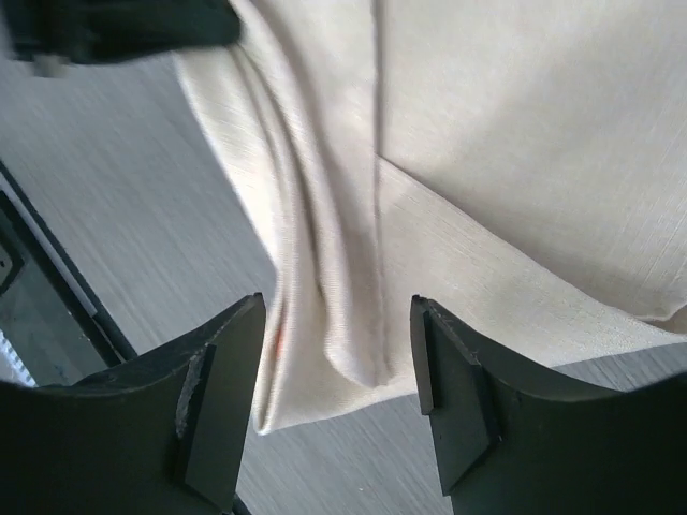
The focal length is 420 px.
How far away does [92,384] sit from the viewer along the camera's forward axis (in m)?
0.069

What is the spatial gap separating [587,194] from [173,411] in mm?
181

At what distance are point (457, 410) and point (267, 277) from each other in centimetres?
18.4

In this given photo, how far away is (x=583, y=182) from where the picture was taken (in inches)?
7.09

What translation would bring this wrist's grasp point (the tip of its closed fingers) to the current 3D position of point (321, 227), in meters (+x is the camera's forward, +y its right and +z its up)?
(0.081, -0.010, 0.034)

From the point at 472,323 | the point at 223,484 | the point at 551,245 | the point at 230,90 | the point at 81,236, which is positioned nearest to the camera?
the point at 223,484

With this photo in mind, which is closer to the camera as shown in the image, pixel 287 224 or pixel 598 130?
pixel 598 130

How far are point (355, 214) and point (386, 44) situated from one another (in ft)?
0.277

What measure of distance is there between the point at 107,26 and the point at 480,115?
0.166 meters

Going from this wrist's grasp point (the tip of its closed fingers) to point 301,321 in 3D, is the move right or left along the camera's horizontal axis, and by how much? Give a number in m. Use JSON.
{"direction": "left", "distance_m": 0.021}

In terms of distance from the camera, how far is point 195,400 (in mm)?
85

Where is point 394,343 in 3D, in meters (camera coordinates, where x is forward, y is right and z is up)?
(0.236, 0.028, -0.049)

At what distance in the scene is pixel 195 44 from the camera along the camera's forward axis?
20.7 centimetres

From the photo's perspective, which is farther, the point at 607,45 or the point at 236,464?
the point at 607,45

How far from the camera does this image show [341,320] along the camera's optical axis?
0.225 m

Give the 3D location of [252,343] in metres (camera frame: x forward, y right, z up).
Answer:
(0.132, -0.029, -0.027)

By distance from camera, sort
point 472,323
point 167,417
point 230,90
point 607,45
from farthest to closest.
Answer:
point 230,90 → point 472,323 → point 607,45 → point 167,417

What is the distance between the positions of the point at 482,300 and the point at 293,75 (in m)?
0.153

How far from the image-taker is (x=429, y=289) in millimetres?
220

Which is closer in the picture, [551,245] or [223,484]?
[223,484]

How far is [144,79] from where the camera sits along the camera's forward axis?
0.265 meters

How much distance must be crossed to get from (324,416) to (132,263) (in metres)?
0.182

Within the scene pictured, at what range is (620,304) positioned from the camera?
185mm

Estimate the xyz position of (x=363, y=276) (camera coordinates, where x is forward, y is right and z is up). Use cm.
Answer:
(23.4, 1.0, -1.1)

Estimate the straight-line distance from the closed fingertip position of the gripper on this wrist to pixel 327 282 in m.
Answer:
0.079

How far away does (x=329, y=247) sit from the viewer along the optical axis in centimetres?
22.7

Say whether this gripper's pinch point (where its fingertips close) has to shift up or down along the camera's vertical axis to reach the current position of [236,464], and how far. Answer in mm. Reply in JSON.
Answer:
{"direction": "down", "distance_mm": 40}
